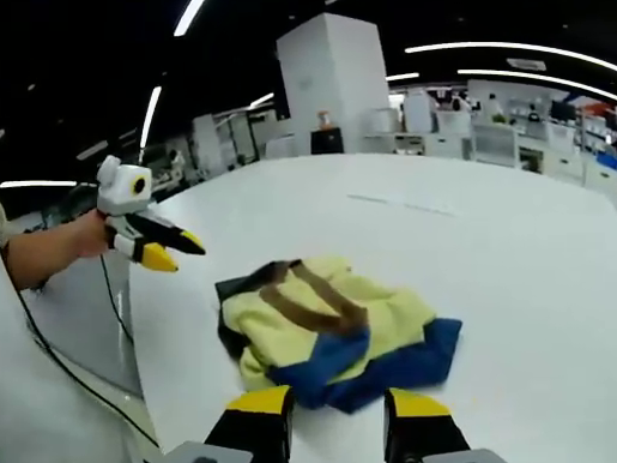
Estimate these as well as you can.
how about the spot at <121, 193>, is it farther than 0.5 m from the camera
No
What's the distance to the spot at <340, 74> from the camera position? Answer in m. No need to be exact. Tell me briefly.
Along the camera's viewing axis, the spot at <340, 74> is 2.71 m out.
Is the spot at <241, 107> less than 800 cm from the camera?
Yes
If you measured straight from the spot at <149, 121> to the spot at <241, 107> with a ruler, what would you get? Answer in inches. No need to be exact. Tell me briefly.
A string stretched from the spot at <149, 121> to the spot at <241, 107> would measure 86 in.
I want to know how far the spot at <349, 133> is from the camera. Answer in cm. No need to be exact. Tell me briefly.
The distance between the lens and the spot at <349, 133> is 294 cm.
